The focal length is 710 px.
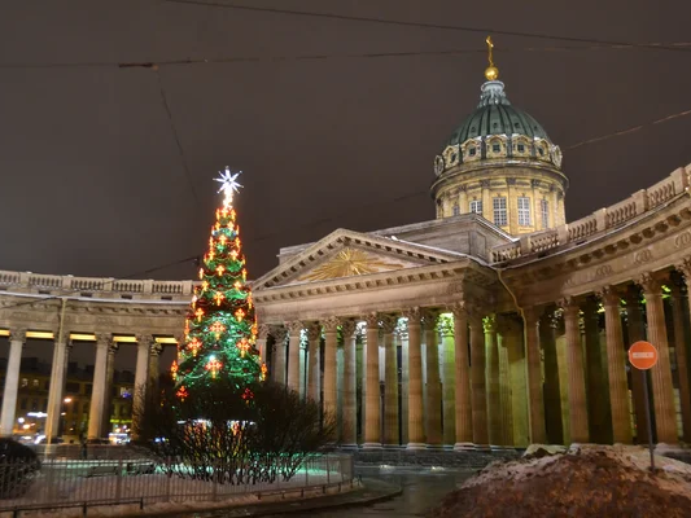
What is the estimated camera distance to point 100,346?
5157 centimetres

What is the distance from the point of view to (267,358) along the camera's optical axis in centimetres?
5352

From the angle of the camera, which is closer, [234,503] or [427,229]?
[234,503]

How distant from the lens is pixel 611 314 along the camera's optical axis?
33556 millimetres

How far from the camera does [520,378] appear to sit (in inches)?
1646

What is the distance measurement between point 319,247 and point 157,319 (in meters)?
15.4

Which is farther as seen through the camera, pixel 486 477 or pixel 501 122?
pixel 501 122

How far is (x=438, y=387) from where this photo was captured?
1689 inches

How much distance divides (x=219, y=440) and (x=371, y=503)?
490cm

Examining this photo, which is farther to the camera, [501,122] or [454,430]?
[501,122]

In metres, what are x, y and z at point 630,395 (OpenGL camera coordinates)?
(16.66, -7.99, -41.98)

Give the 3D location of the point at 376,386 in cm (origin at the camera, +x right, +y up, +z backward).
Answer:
(186, -766, -4279)

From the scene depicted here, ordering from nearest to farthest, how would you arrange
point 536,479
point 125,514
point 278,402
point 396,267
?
point 536,479 < point 125,514 < point 278,402 < point 396,267

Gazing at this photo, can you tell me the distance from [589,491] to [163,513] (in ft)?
33.2

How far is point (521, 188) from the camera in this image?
6501cm

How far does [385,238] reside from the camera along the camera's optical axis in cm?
4230

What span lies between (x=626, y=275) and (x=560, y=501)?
2194 centimetres

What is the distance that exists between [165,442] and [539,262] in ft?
73.8

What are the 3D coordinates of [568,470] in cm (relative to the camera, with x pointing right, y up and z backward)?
(408, -388, -1314)

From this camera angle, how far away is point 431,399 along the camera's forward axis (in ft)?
138

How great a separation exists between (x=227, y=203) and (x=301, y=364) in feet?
60.6

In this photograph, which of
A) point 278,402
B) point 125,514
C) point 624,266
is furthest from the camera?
point 624,266

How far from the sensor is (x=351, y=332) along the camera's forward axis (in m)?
45.7
